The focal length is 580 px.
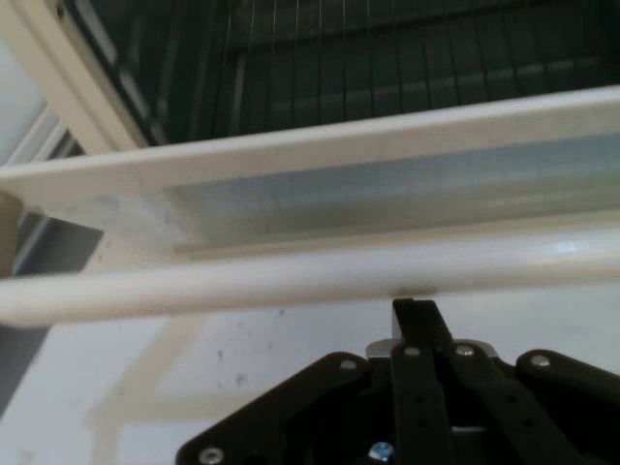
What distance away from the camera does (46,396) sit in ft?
1.526

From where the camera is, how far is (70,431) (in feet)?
1.451

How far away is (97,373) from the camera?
1.535 feet

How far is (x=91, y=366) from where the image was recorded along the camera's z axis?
47.3 centimetres

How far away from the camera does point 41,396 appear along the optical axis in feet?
1.530

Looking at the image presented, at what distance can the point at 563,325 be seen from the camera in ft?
1.342

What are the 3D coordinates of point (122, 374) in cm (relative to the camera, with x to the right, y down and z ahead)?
(-14.7, 11.2, 46.2)

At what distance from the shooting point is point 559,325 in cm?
41.0

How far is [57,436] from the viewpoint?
44.2cm

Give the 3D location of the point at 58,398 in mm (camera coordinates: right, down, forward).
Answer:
(-196, 130, 461)

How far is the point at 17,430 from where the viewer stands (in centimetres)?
45.2
